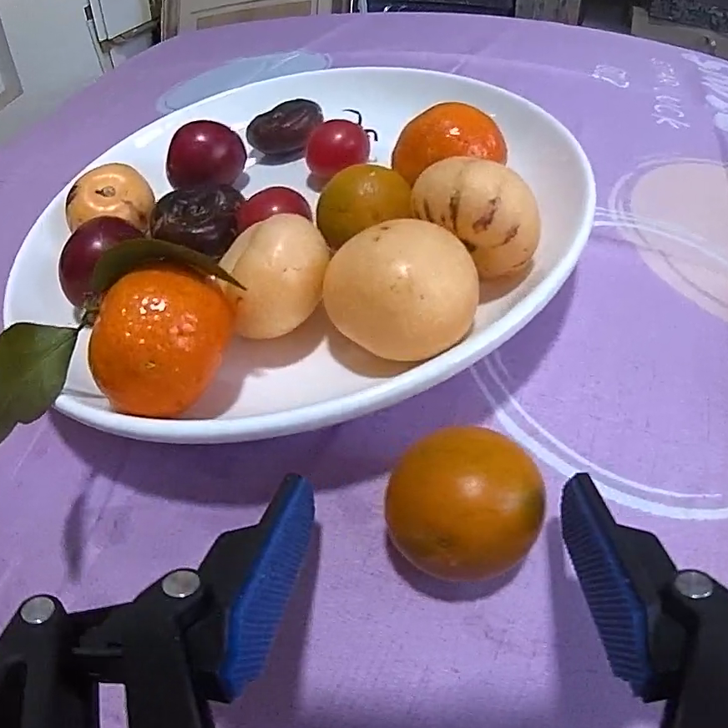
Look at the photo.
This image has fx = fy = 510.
Point to a leafy mandarin. -> <162, 342>
Find a white plate. Give the pixel, then the depth in centimeters. -> <553, 275>, 14.4 centimeters
Locate a loose orange and estimate the distance from the camera (centimeters). -> <465, 501>, 10.3 centimeters
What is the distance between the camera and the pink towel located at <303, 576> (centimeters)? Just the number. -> Not in view.
